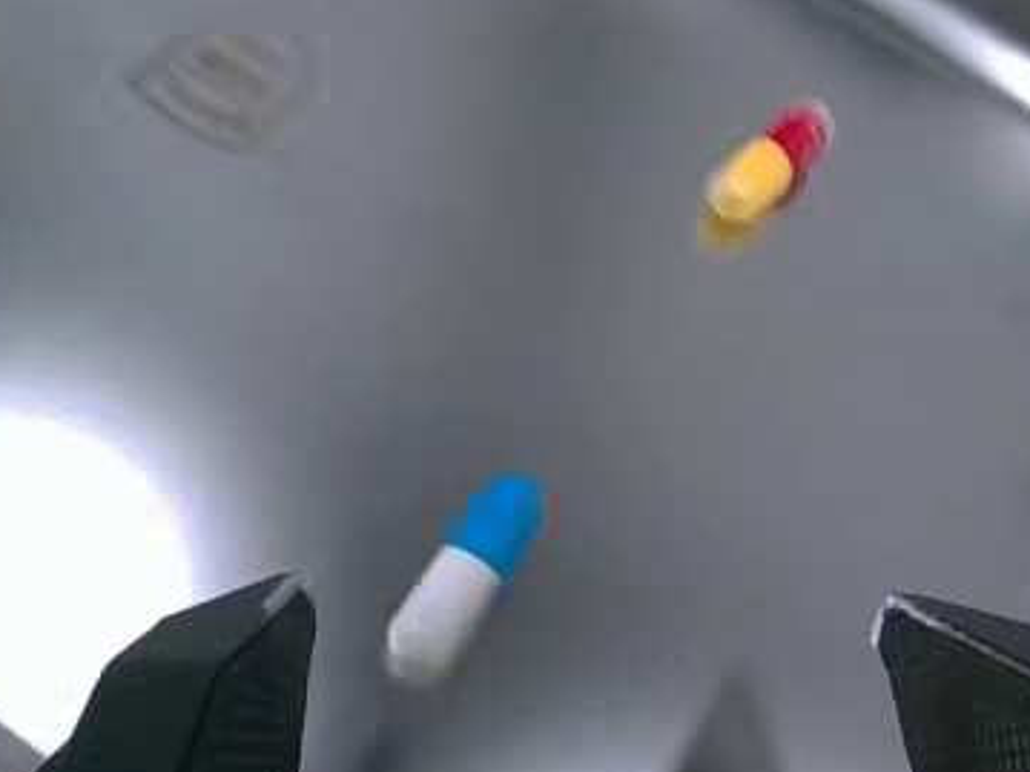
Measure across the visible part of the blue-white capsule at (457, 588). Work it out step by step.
True size ≈ 2.9 cm
Edges: (400, 678), (527, 480)
Size in the image = √((527 − 400)² + (678 − 480)²) = 235 px
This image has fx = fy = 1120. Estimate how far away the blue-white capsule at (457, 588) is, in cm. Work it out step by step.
Depth = focal length × true size ÷ size in the image = 1120 × 2.9 ÷ 235 = 13.8 cm
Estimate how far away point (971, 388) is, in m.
0.155
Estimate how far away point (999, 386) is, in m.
0.156
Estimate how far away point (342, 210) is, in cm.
15.1
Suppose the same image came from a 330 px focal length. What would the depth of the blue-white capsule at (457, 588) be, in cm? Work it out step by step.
Depth = focal length × true size ÷ size in the image = 330 × 2.9 ÷ 235 = 4.1 cm
